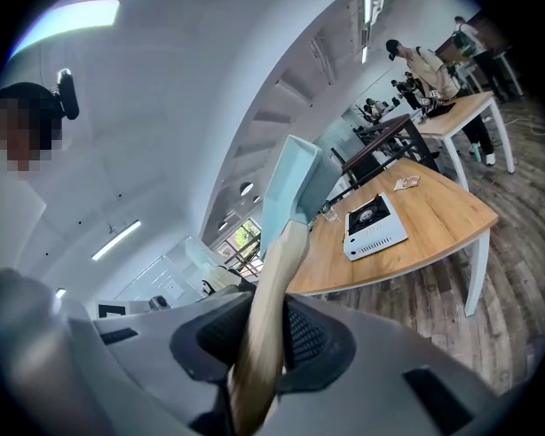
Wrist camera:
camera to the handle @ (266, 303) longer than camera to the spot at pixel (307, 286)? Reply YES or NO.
NO
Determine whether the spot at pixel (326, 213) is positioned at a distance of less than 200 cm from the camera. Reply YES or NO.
YES
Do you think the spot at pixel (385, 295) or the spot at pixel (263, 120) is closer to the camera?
Of the spot at pixel (263, 120) and the spot at pixel (385, 295), the one nearer the lens is the spot at pixel (385, 295).
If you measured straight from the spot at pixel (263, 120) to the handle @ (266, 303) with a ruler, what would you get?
Going straight from the spot at pixel (263, 120) to the handle @ (266, 303) covers 519.7 cm.
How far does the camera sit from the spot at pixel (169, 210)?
The spot at pixel (169, 210) lies at roughly 325.2 cm from the camera.
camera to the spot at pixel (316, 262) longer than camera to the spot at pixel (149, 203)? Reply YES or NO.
NO
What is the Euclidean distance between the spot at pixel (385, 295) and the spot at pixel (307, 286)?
Taking depth into account, the spot at pixel (385, 295) and the spot at pixel (307, 286) are 83.3 cm apart.
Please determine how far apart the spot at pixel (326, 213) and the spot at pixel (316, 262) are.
Between the spot at pixel (326, 213) and the spot at pixel (316, 262), the distance is 44.5 cm.
